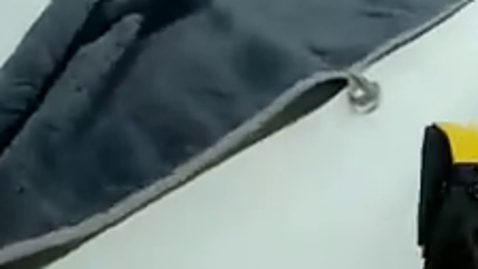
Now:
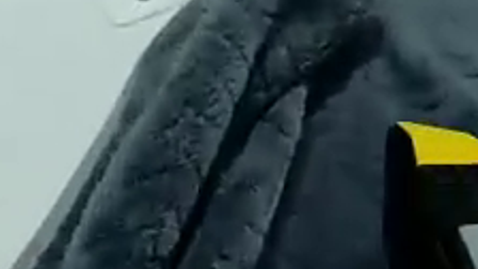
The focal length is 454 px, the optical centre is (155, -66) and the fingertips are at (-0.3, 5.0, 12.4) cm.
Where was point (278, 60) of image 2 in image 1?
out of view
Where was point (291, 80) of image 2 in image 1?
[127, 9]
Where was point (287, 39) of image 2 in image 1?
out of view
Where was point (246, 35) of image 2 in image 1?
out of view
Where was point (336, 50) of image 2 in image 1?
out of view
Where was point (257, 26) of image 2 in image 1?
out of view
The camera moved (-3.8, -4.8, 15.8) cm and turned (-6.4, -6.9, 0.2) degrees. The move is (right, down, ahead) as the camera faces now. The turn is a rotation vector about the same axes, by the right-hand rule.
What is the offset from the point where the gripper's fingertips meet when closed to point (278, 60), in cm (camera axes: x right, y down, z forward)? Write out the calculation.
Same point in image 1: out of view, so can't triangulate
Depth ≈ 19.1 cm
Right of the camera ≈ 5.5 cm
Down from the camera ≈ 5.6 cm
From the fingertips = (right, down, depth) - fingertips = (5.5, 5.6, 19.1) - (-0.3, 5.0, 12.4) = (5.8, 0.6, 6.7) cm
Is that point where the fingertips would close? no
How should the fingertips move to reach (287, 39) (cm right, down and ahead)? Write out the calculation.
Same point in image 1: out of view, so can't triangulate
Depth ≈ 19.7 cm
Right of the camera ≈ 6.0 cm
Down from the camera ≈ 4.8 cm
From the fingertips = (right, down, depth) - fingertips = (6.0, 4.8, 19.7) - (-0.3, 5.0, 12.4) = (6.3, -0.2, 7.3) cm
Is that point where the fingertips would close? no
